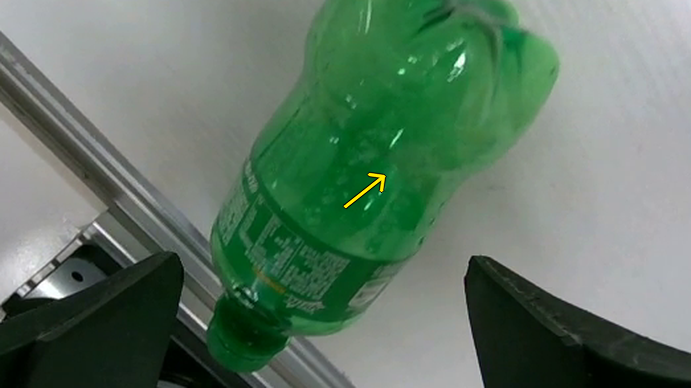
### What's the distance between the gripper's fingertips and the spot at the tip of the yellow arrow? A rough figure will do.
approx 0.04 m

